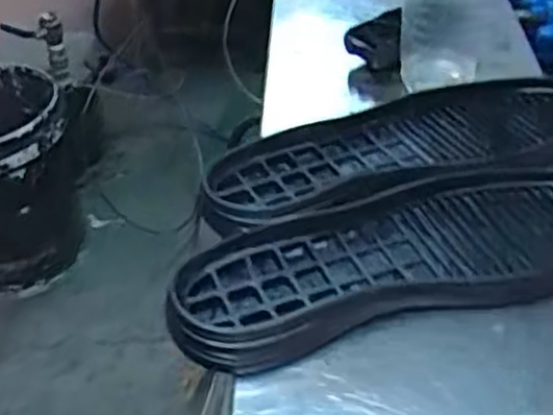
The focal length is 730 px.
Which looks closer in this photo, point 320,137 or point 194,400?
point 320,137

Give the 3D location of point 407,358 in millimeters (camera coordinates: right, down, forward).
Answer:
(70, 81, 392)

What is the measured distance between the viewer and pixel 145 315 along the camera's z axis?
1485mm

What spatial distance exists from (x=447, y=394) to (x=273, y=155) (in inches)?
8.49

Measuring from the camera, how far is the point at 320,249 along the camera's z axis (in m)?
0.459

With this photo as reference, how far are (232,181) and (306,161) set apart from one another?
58 millimetres

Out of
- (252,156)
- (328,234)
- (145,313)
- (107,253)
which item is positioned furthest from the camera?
(107,253)

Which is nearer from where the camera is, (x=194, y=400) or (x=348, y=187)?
(x=348, y=187)

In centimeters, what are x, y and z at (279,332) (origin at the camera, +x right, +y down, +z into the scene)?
(0.2, 6.5, 38.4)

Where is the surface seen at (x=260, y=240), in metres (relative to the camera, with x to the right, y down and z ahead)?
(-0.010, 0.020, 0.451)

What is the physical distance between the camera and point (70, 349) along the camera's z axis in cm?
142.3

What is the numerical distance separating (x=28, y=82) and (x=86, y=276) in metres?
0.441

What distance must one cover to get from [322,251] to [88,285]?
4.069 feet

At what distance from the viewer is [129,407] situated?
4.308 feet

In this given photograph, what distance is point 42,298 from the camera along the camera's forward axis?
154.0cm

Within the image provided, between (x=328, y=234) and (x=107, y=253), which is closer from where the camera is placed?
(x=328, y=234)

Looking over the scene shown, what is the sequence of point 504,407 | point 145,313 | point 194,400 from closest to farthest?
point 504,407
point 194,400
point 145,313

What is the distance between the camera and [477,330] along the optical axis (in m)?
0.405

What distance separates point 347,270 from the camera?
0.442m

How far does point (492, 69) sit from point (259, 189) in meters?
0.257

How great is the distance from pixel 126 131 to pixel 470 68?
1.404 metres

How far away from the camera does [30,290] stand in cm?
151.9

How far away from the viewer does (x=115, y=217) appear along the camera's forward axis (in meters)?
1.653
